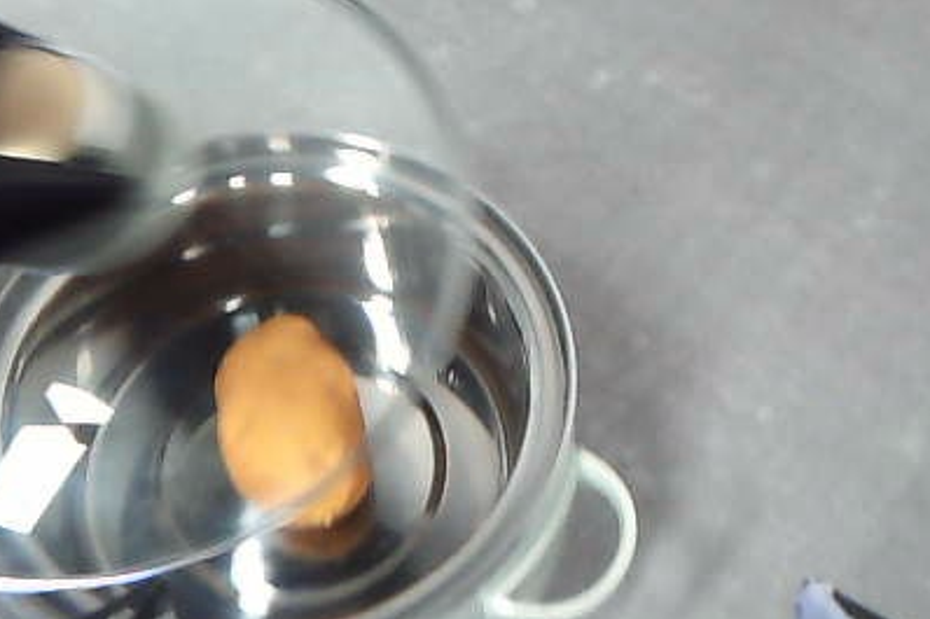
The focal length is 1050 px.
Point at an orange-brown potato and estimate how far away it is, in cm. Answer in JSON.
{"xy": [290, 423], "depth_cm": 42.4}
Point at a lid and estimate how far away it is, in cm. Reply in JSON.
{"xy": [197, 393], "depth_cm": 48.9}
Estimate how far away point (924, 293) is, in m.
0.579
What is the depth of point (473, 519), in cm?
46.8
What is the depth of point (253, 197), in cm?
45.1
